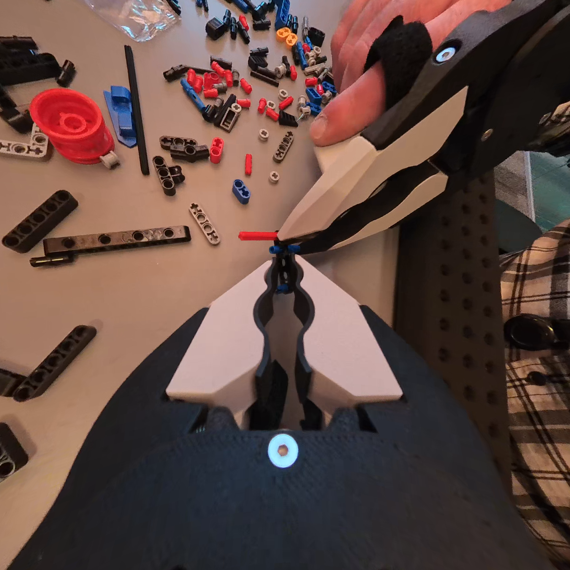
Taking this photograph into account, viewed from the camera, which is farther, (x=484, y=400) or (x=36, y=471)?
(x=484, y=400)

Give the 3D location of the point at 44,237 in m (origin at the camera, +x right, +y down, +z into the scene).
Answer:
(-0.129, -0.025, 0.128)

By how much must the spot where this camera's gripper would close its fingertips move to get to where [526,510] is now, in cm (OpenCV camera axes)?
(21.8, 21.8, 6.4)

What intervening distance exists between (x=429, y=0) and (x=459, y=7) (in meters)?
0.01

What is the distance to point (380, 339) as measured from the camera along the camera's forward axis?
8.0cm

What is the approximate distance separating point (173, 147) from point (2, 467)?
180mm

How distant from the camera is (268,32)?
0.21 m

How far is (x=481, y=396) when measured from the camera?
170mm

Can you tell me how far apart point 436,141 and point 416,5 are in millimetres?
59

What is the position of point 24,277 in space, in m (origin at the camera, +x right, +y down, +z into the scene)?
(-0.133, -0.004, 0.122)

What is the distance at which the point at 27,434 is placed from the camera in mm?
110

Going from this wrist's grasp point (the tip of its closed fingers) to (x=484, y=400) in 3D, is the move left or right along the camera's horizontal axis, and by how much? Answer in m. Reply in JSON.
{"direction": "right", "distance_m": 0.143}

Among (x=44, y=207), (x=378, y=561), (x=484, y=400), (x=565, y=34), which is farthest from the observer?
(x=484, y=400)

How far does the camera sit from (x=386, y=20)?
4.39 inches

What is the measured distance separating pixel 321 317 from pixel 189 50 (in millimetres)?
227

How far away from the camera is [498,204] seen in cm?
41.9

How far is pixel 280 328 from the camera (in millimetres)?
158

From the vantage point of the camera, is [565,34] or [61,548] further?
[565,34]

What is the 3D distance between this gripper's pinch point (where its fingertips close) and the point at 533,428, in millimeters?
254

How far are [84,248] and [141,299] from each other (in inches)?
1.48

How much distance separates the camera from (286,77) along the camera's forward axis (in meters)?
0.20

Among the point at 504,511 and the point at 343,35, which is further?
the point at 343,35

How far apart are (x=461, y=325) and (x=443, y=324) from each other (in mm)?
15

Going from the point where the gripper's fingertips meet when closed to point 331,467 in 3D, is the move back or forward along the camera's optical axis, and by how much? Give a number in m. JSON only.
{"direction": "back", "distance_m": 0.105}

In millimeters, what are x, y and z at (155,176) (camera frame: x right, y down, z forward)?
(-83, -70, 153)

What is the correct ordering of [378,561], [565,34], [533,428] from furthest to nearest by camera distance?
[533,428], [565,34], [378,561]

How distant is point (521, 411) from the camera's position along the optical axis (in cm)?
20.7
